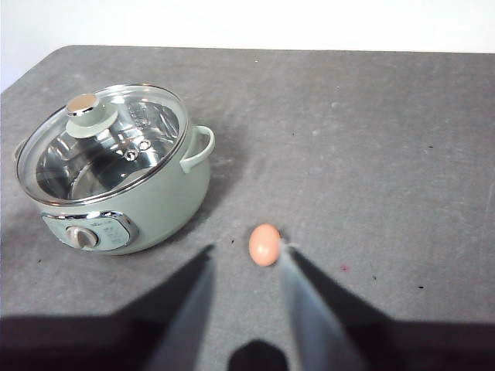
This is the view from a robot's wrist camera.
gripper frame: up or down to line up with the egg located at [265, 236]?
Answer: down
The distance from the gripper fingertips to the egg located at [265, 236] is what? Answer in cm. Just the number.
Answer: 33.1
